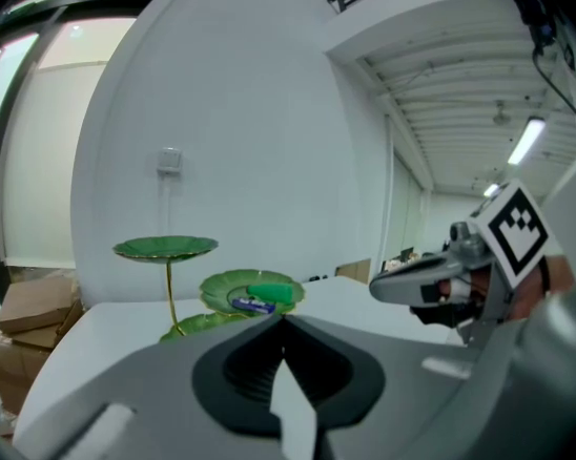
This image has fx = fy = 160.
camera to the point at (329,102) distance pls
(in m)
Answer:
About 0.942 m.
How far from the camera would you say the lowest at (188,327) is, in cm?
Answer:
About 31.0 cm.
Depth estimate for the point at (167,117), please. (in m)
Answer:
About 0.435 m.
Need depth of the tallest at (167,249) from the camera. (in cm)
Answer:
About 26.2 cm.
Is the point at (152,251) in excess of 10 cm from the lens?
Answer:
Yes.
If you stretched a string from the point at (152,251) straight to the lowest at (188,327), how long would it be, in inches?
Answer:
About 8.5 in.
